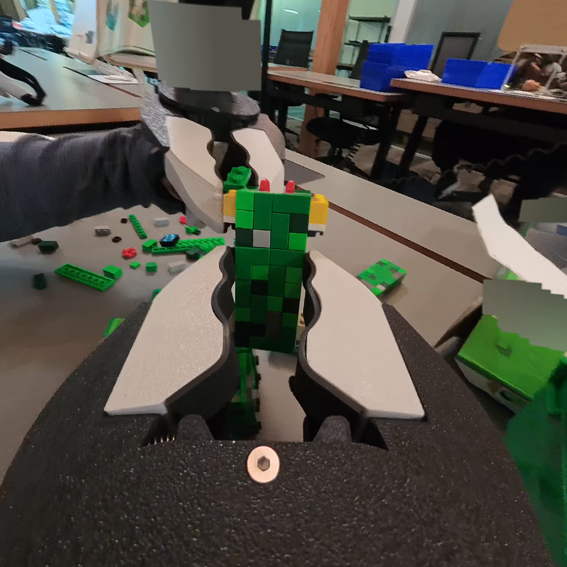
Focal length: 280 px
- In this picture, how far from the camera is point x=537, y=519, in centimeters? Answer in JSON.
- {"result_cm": 11.0}
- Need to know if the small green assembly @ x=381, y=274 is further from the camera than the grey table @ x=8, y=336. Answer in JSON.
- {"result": true}
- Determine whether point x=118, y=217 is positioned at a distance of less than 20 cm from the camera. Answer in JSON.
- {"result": false}
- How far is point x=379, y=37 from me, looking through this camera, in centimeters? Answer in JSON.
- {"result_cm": 365.2}
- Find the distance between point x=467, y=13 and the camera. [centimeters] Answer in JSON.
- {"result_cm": 274.3}
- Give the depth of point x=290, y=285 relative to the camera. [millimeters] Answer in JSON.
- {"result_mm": 128}
